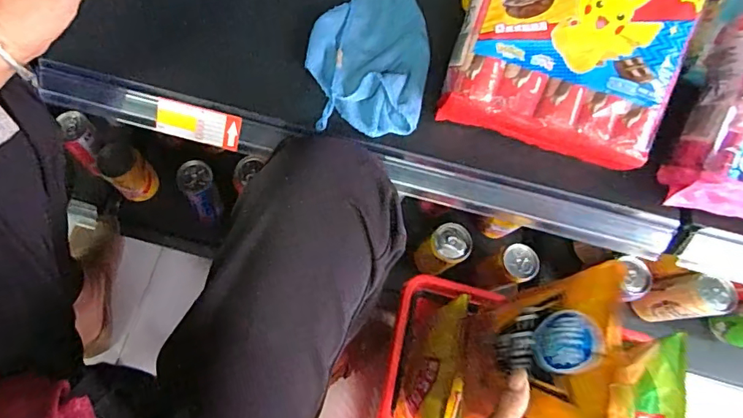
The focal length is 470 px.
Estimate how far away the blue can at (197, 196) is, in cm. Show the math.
Edge pixels: (189, 161), (209, 224)
True size ≈ 10.8 cm
Size in the image = √((209 − 189)² + (224 − 161)²) = 66 px
Depth = focal length × true size ÷ size in the image = 470 × 10.8 ÷ 66 = 76.9 cm
